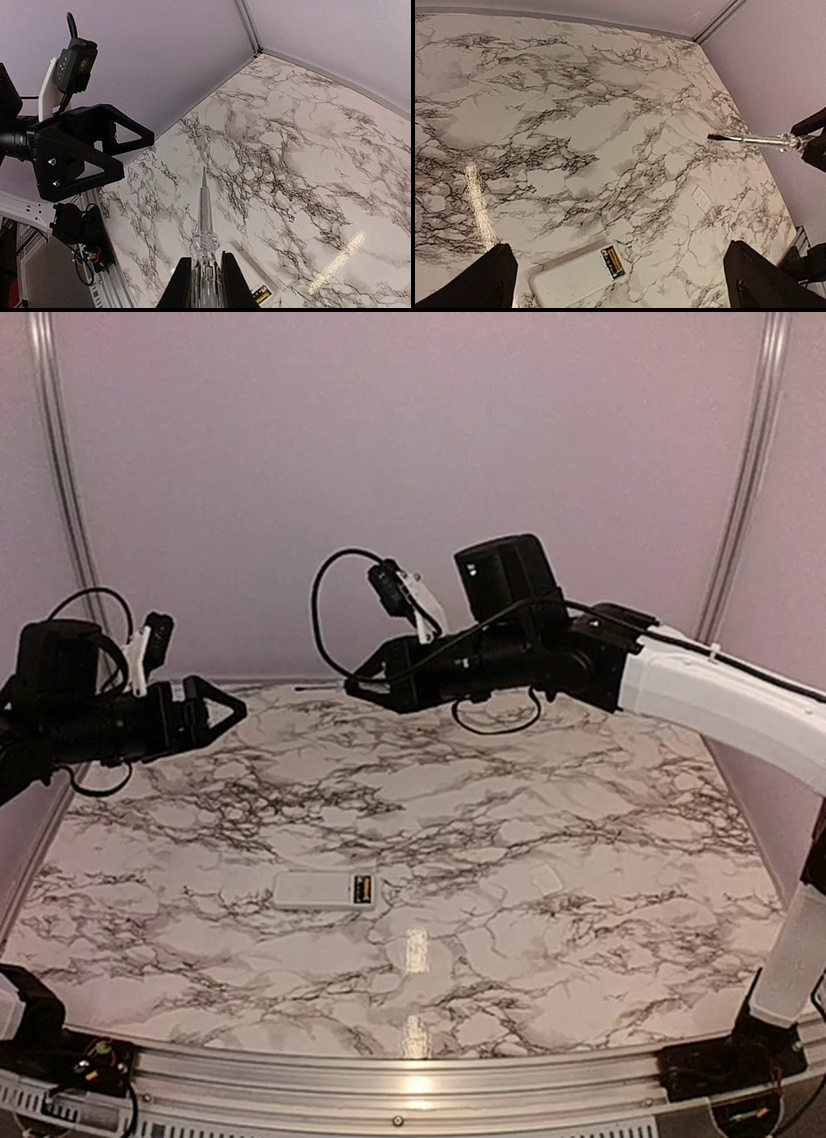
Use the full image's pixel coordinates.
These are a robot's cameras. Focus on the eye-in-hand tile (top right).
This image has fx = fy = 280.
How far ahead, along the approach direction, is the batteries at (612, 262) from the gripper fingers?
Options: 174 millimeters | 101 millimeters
174 millimeters
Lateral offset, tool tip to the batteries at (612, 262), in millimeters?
left by 8 millimeters
